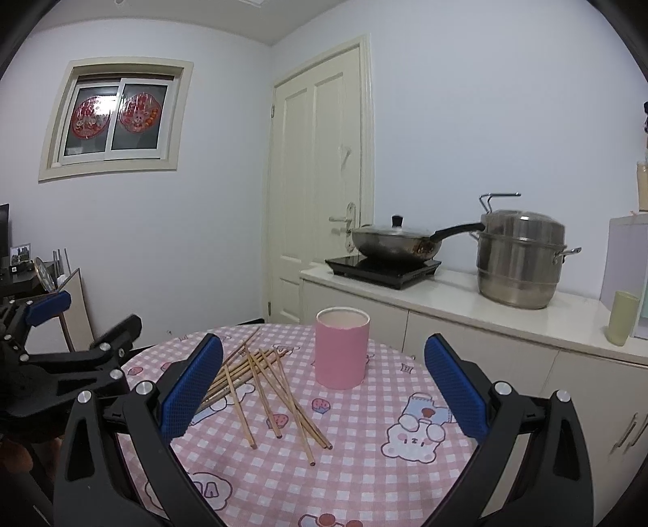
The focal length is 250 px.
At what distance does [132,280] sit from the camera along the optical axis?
1242mm

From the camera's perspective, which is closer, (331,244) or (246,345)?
(246,345)

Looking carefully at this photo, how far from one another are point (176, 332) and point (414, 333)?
1.584 meters

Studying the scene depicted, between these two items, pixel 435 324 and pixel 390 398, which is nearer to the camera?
pixel 390 398

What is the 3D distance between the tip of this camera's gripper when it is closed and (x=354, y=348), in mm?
226

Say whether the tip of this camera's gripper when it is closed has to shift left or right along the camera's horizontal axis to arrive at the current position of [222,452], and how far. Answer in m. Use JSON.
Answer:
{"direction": "left", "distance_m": 0.115}

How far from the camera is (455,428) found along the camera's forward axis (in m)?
0.239

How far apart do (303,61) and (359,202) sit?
119.2 cm

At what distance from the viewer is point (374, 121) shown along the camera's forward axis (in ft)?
3.536

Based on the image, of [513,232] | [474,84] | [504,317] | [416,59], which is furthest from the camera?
[416,59]

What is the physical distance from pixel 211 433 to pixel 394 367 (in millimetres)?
312

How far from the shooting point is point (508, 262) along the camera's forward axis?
0.490 meters

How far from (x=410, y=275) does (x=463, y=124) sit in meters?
0.695

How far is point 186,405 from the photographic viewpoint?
0.072 metres

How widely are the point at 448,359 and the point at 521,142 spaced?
100.9cm

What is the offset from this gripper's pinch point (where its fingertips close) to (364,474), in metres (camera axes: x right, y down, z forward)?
(0.043, 0.183, 0.062)

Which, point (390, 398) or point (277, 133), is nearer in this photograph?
point (390, 398)

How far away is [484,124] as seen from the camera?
0.719 metres

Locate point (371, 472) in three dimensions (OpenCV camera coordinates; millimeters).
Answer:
(52, 219, 194)

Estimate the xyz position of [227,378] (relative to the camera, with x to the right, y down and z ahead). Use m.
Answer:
(-0.147, 0.177, 0.340)

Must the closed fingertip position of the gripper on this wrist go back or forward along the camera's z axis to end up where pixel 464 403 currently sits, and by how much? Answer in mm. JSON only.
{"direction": "back", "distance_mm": 58}

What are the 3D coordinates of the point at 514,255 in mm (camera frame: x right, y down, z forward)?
(461, -21, 473)

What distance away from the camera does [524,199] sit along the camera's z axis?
0.672m

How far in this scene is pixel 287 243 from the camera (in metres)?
1.671

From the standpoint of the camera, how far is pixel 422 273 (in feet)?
2.473

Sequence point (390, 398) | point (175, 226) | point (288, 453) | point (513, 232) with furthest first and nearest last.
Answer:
point (175, 226)
point (513, 232)
point (390, 398)
point (288, 453)

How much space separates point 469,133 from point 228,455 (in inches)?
45.64
